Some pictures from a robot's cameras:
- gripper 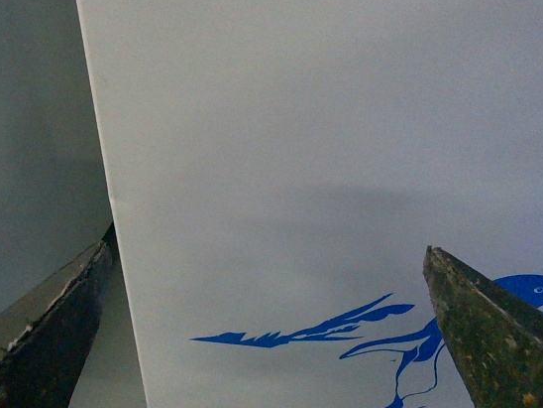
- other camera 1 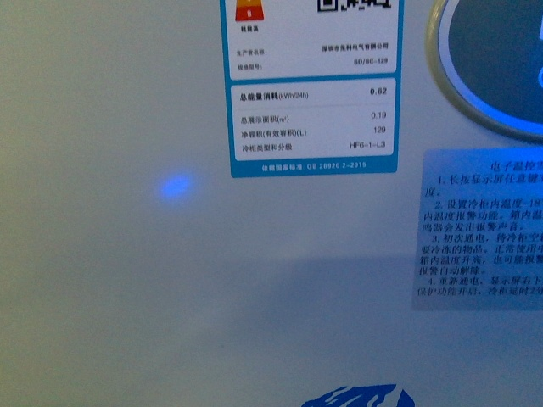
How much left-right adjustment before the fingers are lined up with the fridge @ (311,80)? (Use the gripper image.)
right by 0.021m

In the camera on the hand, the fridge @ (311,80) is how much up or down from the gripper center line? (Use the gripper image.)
up by 0.026m

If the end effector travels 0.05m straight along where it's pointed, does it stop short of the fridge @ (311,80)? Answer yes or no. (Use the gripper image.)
yes

